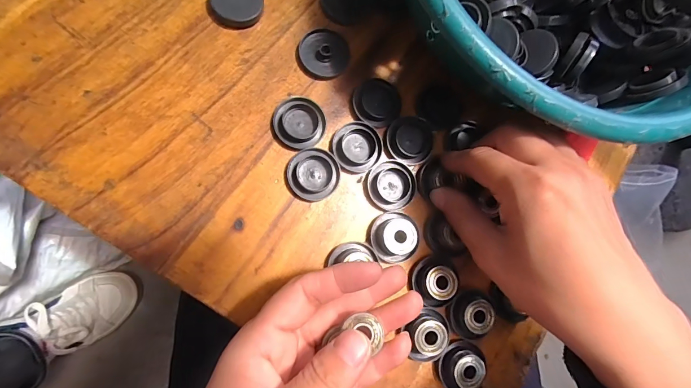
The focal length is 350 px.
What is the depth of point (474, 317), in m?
0.224
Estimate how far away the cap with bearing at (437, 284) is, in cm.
22.7
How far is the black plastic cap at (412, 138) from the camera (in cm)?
24.1
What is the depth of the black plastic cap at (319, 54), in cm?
23.2
